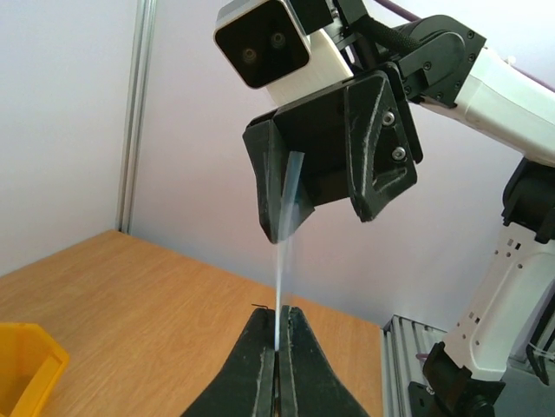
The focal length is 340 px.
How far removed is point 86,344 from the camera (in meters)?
0.516

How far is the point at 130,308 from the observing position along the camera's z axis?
2.014 feet

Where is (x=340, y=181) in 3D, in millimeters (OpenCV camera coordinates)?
(42, -16, 217)

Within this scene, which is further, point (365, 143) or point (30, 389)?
point (30, 389)

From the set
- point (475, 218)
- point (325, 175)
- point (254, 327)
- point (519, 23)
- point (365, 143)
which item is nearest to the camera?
point (254, 327)

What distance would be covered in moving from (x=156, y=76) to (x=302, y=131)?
70.3cm

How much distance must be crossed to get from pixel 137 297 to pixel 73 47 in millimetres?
481

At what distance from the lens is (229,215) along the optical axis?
828 mm

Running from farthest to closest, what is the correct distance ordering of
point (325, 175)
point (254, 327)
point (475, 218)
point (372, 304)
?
1. point (372, 304)
2. point (475, 218)
3. point (325, 175)
4. point (254, 327)

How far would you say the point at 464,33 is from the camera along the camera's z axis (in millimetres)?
256

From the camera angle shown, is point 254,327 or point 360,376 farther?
point 360,376

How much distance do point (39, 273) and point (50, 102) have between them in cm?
32.3

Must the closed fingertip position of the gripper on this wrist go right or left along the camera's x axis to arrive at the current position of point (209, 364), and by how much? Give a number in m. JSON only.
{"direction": "left", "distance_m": 0.104}

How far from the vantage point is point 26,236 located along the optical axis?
25.37 inches

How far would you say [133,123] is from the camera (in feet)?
2.682

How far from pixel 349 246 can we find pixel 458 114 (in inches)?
20.01

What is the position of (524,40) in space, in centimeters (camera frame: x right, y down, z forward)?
(43.6, -28.9, 58.7)

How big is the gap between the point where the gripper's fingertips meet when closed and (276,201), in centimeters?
7.8

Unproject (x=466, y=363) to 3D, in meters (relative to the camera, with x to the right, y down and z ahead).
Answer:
(0.243, 0.198, 0.424)

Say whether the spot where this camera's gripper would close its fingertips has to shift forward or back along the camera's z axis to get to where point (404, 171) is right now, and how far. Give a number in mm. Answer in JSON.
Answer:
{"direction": "forward", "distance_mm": 92}

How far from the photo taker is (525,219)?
39.2 cm

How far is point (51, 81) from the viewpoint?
598mm

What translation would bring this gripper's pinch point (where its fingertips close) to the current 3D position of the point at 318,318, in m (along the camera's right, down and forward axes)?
(0.093, 0.204, 0.625)

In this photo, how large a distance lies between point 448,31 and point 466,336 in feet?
1.206

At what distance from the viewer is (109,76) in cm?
72.5

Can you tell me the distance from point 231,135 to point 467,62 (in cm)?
57.6

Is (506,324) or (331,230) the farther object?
(331,230)
